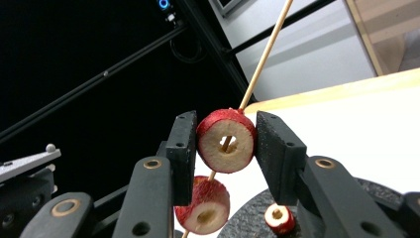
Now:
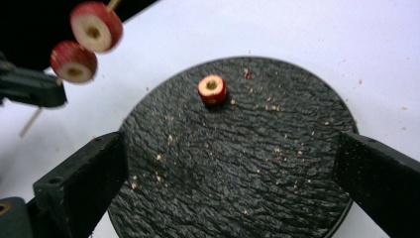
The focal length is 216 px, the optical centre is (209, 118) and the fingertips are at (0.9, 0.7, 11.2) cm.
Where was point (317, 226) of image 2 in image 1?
out of view
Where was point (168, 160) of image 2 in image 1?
out of view
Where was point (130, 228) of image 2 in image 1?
out of view
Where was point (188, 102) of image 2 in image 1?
[259, 235]
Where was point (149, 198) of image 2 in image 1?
out of view
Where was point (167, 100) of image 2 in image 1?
[238, 236]
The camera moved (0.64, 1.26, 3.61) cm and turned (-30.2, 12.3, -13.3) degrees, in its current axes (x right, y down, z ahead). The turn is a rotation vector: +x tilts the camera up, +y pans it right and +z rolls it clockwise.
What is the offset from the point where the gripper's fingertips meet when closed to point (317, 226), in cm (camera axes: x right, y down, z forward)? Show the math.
In image 1: out of view, so can't triangulate
Depth ≈ 12.3 cm
Right of the camera = (x - centre x) × depth / focal length = (317 - 209) × 12.3 / 216 = 6.2 cm
Down from the camera = (y - centre y) × depth / focal length = (226 - 118) × 12.3 / 216 = 6.2 cm
Offset = (right, down, depth) - fingertips = (6.2, 6.2, 12.3) - (0.9, 0.7, 11.2) = (5.3, 5.5, 1.1) cm
Is that point where the fingertips would close? no
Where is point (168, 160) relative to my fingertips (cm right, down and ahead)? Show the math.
In image 1: out of view, so can't triangulate
Depth ≈ 19.6 cm
Right of the camera = (x - centre x) × depth / focal length = (168 - 209) × 19.6 / 216 = -3.7 cm
Down from the camera = (y - centre y) × depth / focal length = (160 - 118) × 19.6 / 216 = 3.8 cm
Offset = (right, down, depth) - fingertips = (-3.7, 3.8, 19.6) - (0.9, 0.7, 11.2) = (-4.6, 3.1, 8.4) cm
Is that point where the fingertips would close? no
